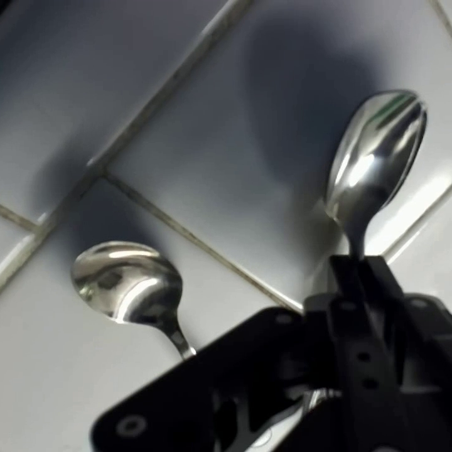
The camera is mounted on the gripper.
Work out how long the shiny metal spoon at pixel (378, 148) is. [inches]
1.9 inches

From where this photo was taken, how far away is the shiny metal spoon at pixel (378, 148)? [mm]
148 millimetres

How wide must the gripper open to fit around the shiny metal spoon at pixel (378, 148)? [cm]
2.5 centimetres

